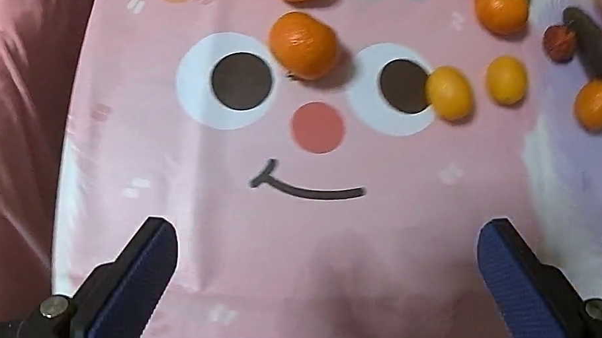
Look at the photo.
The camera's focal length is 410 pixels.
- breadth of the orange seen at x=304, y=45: 4.4 centimeters
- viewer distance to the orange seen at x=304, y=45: 23.7 centimeters
